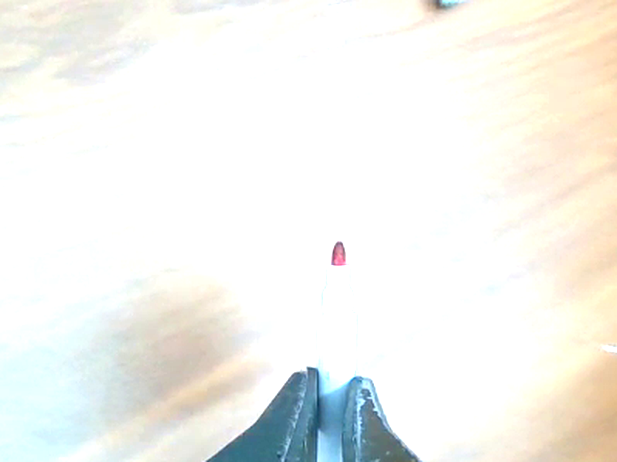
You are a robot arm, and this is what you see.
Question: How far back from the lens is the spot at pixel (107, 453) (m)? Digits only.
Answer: 0.232

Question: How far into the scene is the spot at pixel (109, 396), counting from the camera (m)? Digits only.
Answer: 0.233

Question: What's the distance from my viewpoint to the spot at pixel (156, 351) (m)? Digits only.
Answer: 0.238

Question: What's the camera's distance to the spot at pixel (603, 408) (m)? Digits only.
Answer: 0.279

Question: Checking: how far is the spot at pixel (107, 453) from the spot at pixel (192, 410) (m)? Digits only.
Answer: 0.035

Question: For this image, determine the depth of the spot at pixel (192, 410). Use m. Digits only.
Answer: 0.239

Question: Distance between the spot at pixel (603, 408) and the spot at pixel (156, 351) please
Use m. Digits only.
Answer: 0.213

